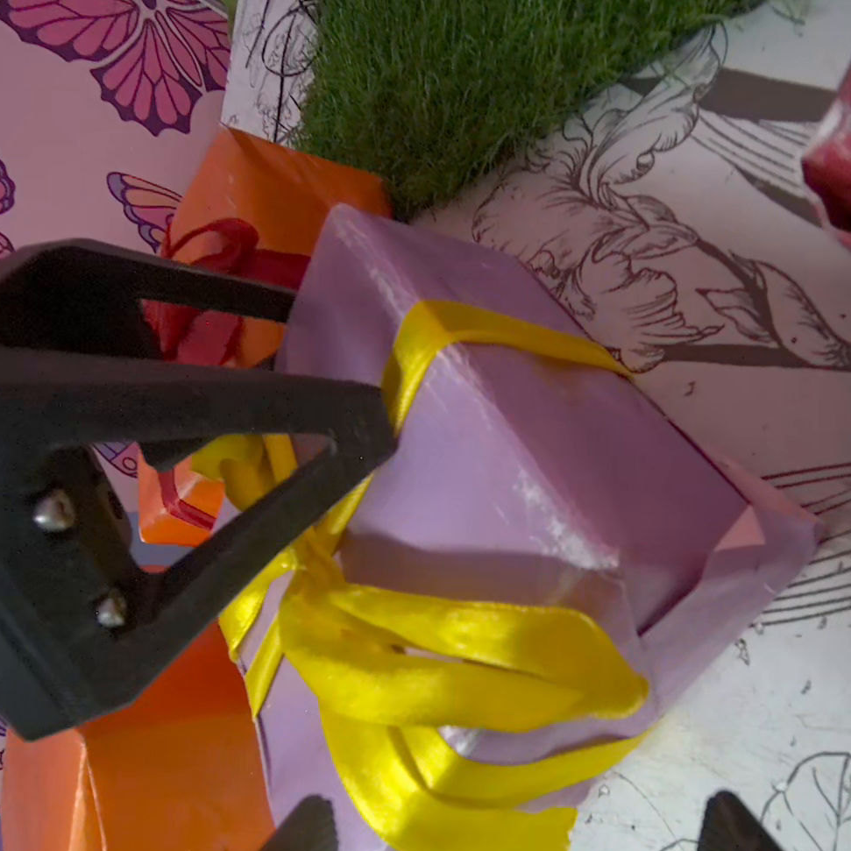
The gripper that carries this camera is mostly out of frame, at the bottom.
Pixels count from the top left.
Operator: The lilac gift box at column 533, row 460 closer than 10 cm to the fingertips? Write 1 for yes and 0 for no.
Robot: 1
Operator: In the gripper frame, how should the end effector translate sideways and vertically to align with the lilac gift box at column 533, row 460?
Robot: right 0.3 cm, up 4.6 cm
